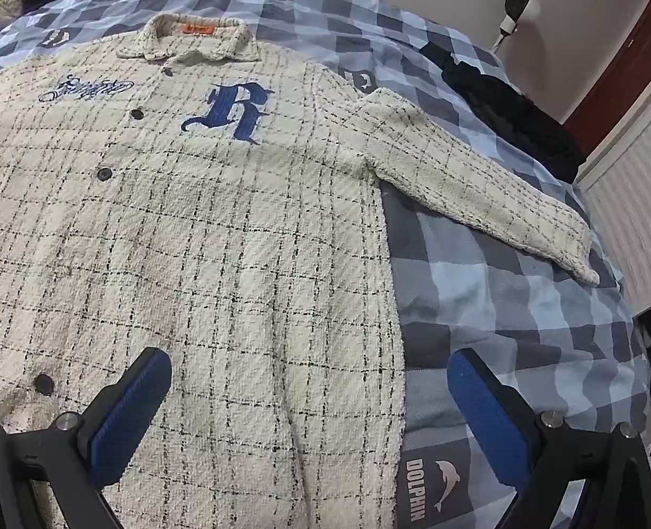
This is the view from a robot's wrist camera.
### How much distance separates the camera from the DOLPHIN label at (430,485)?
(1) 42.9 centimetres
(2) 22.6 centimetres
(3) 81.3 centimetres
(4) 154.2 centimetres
2

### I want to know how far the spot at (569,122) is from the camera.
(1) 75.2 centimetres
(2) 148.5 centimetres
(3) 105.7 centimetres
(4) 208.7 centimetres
4

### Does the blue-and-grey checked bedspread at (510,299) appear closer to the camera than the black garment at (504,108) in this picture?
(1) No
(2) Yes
2

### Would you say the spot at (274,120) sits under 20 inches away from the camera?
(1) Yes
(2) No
1

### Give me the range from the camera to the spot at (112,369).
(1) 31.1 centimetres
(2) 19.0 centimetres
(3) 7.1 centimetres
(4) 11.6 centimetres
2

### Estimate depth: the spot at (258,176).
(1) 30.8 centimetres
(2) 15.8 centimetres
1

